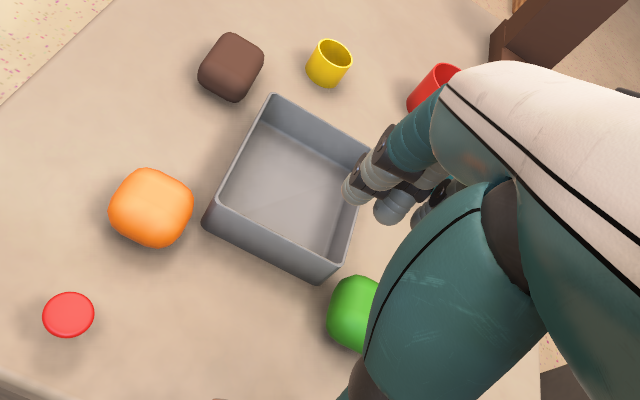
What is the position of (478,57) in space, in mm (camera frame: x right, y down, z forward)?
(335, -301, 1100)

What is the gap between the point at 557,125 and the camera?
0.083m

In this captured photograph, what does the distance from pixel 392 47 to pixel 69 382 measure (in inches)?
30.10

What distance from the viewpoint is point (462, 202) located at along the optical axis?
0.300ft

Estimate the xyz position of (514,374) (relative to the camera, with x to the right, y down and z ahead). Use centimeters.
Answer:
(25.7, 23.1, 68.7)

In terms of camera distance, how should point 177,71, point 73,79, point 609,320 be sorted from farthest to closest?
point 177,71
point 73,79
point 609,320

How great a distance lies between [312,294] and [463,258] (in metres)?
0.533

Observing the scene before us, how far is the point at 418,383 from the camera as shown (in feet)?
0.317

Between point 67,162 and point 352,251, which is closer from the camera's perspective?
point 67,162

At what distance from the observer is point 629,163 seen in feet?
0.216

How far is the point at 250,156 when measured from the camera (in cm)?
66.9

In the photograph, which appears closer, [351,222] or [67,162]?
[67,162]

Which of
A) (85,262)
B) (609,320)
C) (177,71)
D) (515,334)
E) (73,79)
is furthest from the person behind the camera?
(177,71)

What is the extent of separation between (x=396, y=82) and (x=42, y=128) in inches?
22.56

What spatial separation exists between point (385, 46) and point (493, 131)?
90.4 cm

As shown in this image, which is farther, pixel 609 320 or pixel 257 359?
pixel 257 359

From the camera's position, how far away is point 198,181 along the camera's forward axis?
0.618 meters

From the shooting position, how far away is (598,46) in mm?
3924

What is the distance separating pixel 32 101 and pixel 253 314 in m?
0.337

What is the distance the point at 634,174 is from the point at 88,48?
2.267 feet

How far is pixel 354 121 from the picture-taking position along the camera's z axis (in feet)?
2.644

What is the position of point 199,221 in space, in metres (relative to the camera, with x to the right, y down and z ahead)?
(-0.137, 0.024, 0.590)

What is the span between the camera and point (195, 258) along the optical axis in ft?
1.852
